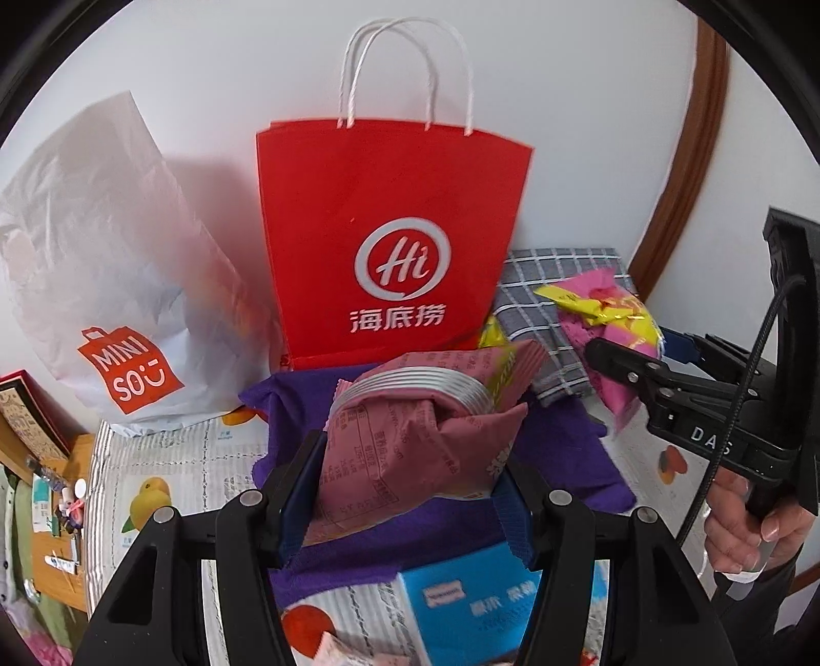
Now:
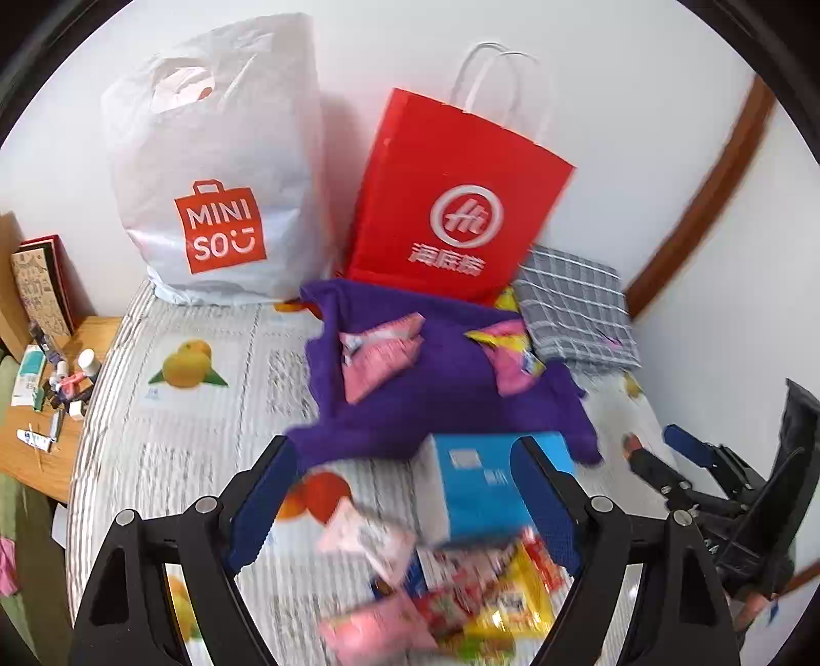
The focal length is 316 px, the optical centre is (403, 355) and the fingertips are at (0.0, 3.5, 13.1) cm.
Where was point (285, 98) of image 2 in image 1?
[104, 220]
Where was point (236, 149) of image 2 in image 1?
[88, 296]
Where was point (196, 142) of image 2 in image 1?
[55, 301]
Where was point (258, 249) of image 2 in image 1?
[171, 379]
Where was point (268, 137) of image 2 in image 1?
[111, 270]
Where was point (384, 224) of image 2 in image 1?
[302, 303]
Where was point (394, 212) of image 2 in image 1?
[308, 285]
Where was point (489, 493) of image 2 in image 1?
[478, 626]
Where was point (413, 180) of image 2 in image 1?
[315, 240]
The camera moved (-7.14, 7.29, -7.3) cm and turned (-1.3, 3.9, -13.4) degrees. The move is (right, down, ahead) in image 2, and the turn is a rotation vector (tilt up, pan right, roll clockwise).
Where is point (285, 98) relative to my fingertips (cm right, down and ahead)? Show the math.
Same point in image 1: (104, 220)
Lens distortion: too large to triangulate
Depth by eye ≈ 17.0 cm
Right of the camera ≈ -9.2 cm
Down from the camera ≈ -19.9 cm
From the fingertips = (right, down, depth) - fingertips = (-9.2, -19.9, 17.0) - (0.0, 3.5, 13.1) = (-9.2, -23.4, 3.9) cm
Between the fingers? no
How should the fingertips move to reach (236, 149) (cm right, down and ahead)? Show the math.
Same point in image 1: (88, 296)
Lens distortion: too large to triangulate
Depth by eye ≈ 18.9 cm
Right of the camera ≈ -13.6 cm
Down from the camera ≈ -16.8 cm
From the fingertips = (right, down, depth) - fingertips = (-13.6, -16.8, 18.9) - (0.0, 3.5, 13.1) = (-13.6, -20.3, 5.8) cm
Between the fingers? no
